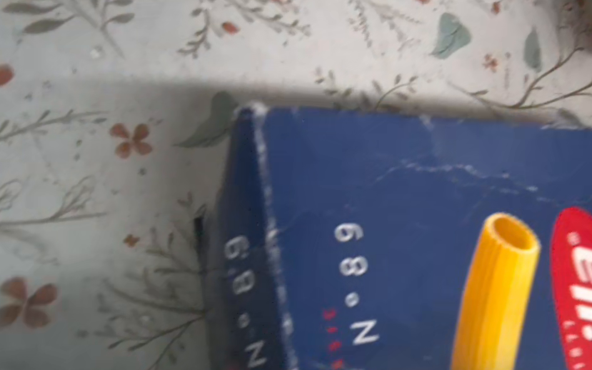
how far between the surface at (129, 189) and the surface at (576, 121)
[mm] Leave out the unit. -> 234
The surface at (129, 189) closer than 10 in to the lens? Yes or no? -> Yes
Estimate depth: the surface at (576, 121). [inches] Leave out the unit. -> 10.1
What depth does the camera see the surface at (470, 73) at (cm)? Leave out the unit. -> 23.8
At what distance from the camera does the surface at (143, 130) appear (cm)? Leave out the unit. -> 17.4
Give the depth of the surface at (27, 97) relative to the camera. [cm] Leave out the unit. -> 16.7
